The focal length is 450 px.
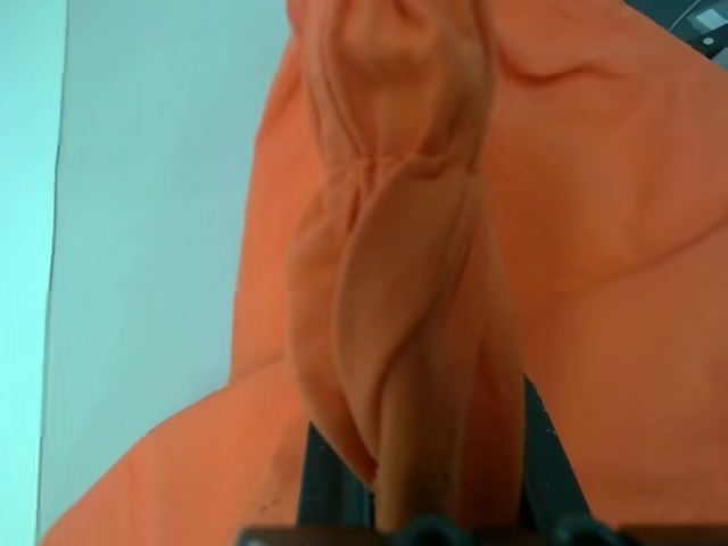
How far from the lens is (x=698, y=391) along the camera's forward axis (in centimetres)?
13.8

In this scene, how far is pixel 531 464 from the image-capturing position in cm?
7.0

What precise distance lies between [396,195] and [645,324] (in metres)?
0.12

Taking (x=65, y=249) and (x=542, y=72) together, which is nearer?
(x=542, y=72)

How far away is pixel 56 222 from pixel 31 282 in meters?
0.05

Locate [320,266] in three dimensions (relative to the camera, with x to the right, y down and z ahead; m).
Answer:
(-0.007, -0.001, 0.078)

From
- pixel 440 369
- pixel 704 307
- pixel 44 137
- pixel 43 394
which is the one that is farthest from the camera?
pixel 44 137

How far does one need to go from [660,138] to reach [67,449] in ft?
1.07

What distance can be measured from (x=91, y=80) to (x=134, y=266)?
0.668 feet

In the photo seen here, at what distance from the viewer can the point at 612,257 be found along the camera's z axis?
156mm

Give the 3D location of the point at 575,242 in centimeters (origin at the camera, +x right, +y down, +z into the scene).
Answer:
(7.6, -1.0, 16.1)

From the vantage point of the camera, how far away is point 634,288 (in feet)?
0.50

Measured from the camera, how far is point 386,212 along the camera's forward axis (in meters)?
0.07

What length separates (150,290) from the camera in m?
0.27

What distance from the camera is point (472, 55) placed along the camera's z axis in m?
0.09

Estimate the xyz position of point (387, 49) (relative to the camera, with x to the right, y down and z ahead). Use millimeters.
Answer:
(5, -41, 83)

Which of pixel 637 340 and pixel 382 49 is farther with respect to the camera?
pixel 637 340

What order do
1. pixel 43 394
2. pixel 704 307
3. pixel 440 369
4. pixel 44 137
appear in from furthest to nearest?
pixel 44 137 > pixel 43 394 > pixel 704 307 > pixel 440 369

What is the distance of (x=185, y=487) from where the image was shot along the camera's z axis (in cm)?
16.4

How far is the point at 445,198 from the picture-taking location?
0.256ft

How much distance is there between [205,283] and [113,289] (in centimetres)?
7.0

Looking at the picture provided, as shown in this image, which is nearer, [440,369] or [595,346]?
[440,369]

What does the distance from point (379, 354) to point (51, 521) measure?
26.1 cm
